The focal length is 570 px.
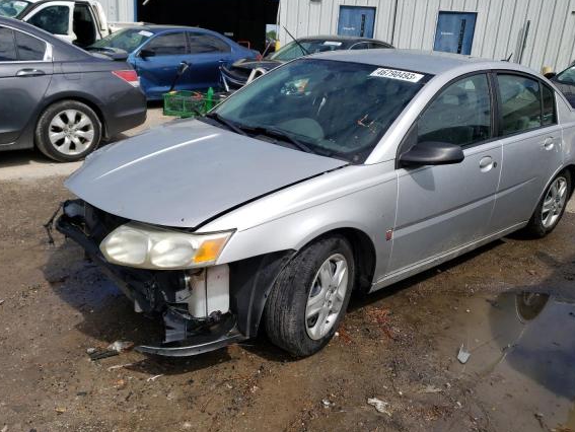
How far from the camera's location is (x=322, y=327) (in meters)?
3.26

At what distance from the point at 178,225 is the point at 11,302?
169 cm

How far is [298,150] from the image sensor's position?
133 inches

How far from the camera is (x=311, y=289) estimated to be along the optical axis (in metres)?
3.05

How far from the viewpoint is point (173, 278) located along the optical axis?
2.77m

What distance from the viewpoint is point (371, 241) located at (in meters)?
3.30

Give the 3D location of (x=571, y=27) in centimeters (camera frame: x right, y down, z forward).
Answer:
(744, -493, 1494)

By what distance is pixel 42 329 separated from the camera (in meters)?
3.43

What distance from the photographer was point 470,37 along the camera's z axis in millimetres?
15234

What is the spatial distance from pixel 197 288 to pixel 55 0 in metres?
9.98

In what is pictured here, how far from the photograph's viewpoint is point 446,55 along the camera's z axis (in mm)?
4418

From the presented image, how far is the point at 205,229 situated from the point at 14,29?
4.89 meters

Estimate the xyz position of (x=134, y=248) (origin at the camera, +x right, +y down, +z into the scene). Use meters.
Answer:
(-0.74, 0.16, 2.77)

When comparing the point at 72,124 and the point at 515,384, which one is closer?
the point at 515,384

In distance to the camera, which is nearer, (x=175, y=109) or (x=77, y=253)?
(x=77, y=253)

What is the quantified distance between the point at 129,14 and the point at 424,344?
15.3m

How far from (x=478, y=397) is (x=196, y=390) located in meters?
1.48

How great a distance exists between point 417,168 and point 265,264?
1.22m

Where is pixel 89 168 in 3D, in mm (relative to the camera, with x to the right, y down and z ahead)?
(-1180, -281, 3443)

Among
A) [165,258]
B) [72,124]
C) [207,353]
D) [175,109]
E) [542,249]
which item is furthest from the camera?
[175,109]

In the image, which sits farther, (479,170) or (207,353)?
(479,170)

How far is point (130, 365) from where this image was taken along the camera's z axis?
312 cm

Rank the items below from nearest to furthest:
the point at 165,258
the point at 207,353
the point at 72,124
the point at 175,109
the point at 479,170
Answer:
the point at 165,258
the point at 207,353
the point at 479,170
the point at 72,124
the point at 175,109
